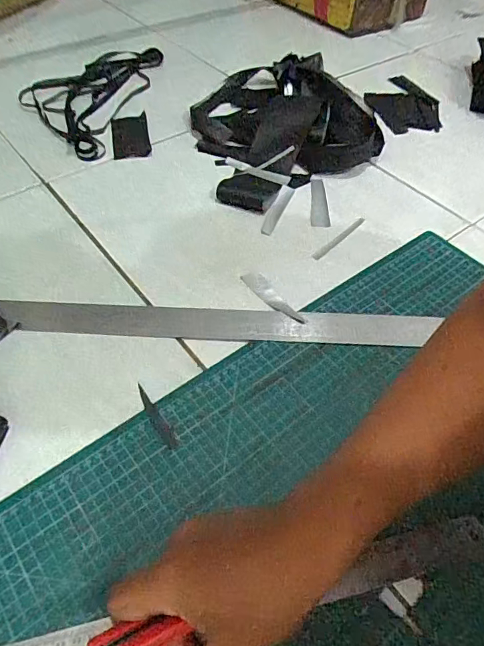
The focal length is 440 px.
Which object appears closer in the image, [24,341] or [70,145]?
[24,341]

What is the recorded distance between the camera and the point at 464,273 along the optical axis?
0.503 meters

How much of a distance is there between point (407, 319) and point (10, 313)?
0.404 m

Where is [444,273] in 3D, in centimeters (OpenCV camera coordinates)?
(23.2, -5.6, 50.3)

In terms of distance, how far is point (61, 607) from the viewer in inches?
11.67

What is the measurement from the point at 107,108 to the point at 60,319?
421 millimetres

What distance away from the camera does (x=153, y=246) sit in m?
0.516

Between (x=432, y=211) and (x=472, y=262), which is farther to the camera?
(x=432, y=211)

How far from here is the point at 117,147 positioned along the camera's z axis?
2.072 ft

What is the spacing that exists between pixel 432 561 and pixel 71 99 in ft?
2.486

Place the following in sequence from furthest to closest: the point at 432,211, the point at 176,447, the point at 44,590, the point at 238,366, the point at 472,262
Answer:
the point at 432,211 → the point at 472,262 → the point at 238,366 → the point at 176,447 → the point at 44,590

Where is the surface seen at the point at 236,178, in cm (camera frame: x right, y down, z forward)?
(-0.7, -19.4, 59.3)

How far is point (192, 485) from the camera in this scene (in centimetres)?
35.1

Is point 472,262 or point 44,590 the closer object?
point 44,590

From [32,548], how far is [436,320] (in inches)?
16.27

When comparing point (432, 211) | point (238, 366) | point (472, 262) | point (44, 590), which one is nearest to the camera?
point (44, 590)

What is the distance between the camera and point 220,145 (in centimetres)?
64.9

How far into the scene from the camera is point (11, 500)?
338mm

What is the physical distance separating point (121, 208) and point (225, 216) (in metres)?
0.130

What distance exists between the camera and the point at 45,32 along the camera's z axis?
0.930m

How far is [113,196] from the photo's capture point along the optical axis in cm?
55.8

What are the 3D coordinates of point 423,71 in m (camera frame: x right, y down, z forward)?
(0.387, -0.537, 0.937)

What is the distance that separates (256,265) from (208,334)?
0.359ft
